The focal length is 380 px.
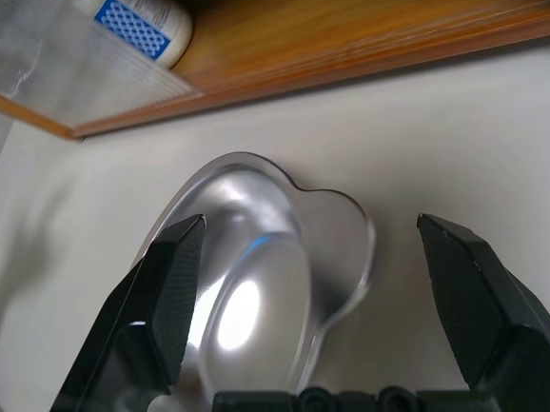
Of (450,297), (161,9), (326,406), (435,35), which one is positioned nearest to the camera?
(326,406)

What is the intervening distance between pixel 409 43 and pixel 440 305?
112 millimetres

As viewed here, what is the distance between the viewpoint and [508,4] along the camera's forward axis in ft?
0.441

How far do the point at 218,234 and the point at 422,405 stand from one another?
0.137 m

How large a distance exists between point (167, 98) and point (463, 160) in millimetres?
208

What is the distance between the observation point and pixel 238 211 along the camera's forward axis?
18.3cm

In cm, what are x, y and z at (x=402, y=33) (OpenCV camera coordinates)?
(5.5, -7.4, 15.9)

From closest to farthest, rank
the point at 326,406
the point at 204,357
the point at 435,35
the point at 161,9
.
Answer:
the point at 326,406
the point at 435,35
the point at 204,357
the point at 161,9

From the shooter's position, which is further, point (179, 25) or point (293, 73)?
point (179, 25)

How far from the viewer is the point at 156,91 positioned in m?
0.271

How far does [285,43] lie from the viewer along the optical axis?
20.5cm

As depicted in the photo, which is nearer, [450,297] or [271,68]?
[450,297]

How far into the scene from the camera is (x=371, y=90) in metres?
0.177

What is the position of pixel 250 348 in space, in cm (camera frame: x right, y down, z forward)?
(-1.2, 7.0, 18.3)

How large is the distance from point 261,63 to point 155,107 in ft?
0.364

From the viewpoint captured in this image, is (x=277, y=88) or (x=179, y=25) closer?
(x=277, y=88)

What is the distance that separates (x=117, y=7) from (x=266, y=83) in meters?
0.106

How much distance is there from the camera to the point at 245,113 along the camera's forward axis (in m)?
0.242

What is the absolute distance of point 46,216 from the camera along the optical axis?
417 mm

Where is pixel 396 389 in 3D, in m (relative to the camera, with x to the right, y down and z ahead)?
(0.021, 0.031, 0.063)

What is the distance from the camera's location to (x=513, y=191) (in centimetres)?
12.7

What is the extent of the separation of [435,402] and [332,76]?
0.156 metres

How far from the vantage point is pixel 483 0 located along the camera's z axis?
14.0 centimetres
